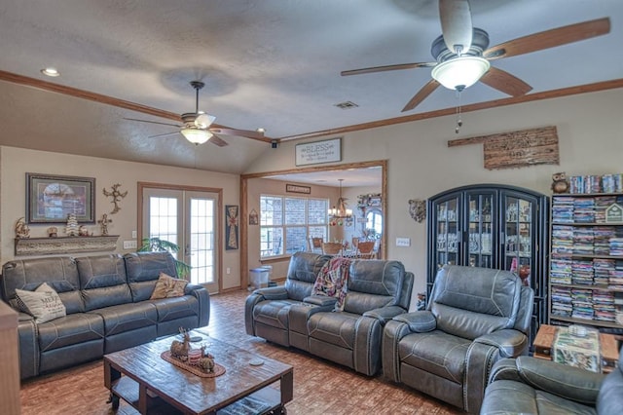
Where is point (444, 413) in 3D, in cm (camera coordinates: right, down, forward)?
(106, 164, 287)

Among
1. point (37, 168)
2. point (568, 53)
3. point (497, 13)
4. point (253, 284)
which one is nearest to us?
point (497, 13)

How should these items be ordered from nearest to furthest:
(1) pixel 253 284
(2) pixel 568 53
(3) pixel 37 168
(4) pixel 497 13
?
(4) pixel 497 13
(2) pixel 568 53
(3) pixel 37 168
(1) pixel 253 284

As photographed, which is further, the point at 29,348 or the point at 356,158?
the point at 356,158

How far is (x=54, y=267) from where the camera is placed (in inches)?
158

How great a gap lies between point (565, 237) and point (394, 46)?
8.88ft

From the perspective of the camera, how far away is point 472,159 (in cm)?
466

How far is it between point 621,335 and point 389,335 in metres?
2.31

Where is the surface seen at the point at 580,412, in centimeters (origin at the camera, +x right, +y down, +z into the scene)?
(144, 110, 193)

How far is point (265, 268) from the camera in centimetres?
773

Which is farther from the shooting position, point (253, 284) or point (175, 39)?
point (253, 284)

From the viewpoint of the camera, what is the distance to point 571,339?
261 cm

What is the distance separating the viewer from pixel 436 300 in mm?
3607

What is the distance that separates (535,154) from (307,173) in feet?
13.3

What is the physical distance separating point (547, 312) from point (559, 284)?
0.33 meters

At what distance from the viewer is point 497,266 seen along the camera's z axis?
165 inches

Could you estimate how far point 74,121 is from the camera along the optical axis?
185 inches

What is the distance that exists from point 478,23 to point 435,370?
2.69 meters

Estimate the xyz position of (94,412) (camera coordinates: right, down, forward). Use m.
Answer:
(-1.73, 1.63, 2.87)

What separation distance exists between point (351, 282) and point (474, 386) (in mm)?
1754

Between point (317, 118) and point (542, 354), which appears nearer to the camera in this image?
point (542, 354)

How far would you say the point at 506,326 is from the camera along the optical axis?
3057 millimetres

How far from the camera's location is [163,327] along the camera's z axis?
14.2ft
